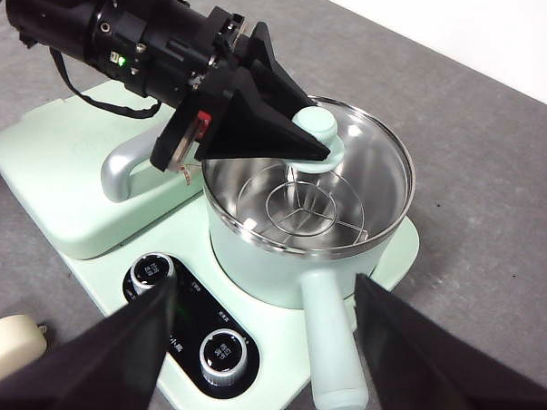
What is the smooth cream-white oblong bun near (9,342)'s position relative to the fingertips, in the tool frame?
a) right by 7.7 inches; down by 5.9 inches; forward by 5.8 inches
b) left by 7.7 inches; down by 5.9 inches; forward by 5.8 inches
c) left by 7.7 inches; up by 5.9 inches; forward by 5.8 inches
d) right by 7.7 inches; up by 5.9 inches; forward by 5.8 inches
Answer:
b)
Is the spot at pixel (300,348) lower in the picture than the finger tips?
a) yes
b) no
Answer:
a)
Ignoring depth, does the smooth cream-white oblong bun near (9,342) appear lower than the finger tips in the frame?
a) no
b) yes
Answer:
b)
